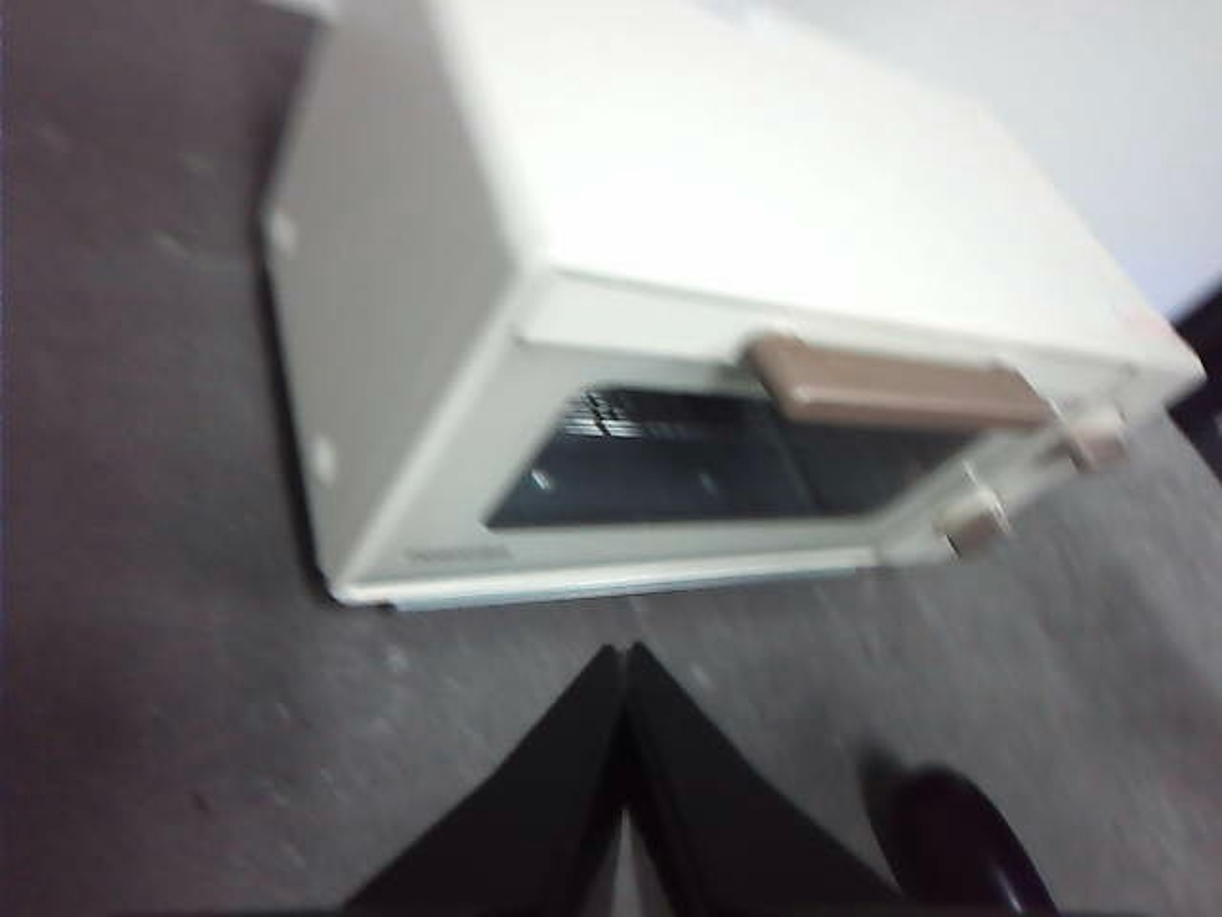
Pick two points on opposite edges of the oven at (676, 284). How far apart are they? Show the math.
Physical size ≈ 39.9 cm
Endpoints: (276, 312), (1108, 254)
Size in pixels = √((1108 - 276)² + (312 - 254)²) = 834 px
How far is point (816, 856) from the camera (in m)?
0.070
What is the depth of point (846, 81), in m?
0.409
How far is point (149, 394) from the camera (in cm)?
36.8
